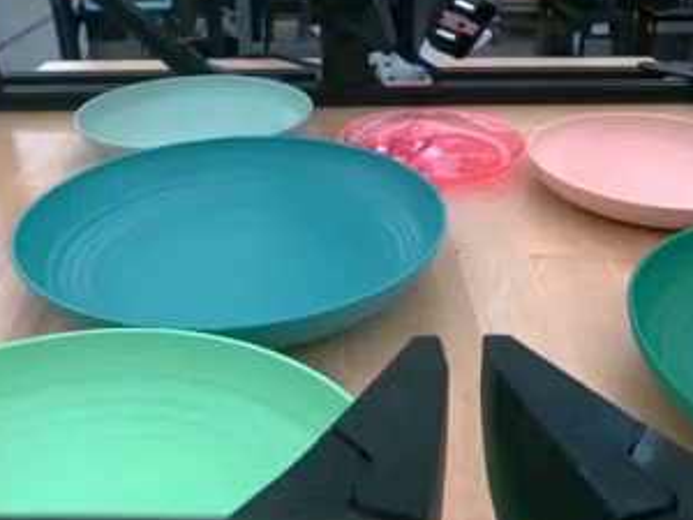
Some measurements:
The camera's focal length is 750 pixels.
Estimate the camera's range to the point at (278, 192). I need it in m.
approx. 0.467 m
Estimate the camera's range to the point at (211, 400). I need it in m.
approx. 0.304 m
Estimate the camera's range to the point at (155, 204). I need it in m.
approx. 0.458 m
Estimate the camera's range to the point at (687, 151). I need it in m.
approx. 0.525 m
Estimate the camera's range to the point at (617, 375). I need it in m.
approx. 0.325 m
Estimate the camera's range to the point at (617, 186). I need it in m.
approx. 0.478 m
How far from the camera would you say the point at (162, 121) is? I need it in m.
approx. 0.573 m
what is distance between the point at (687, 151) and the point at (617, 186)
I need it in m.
approx. 0.089 m
